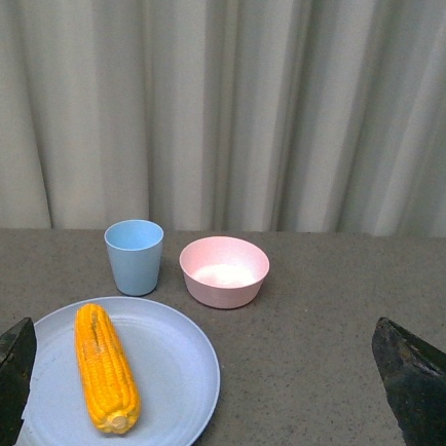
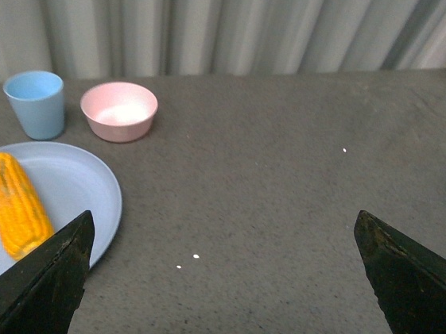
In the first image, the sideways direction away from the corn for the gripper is right.
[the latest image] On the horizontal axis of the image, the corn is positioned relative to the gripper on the left.
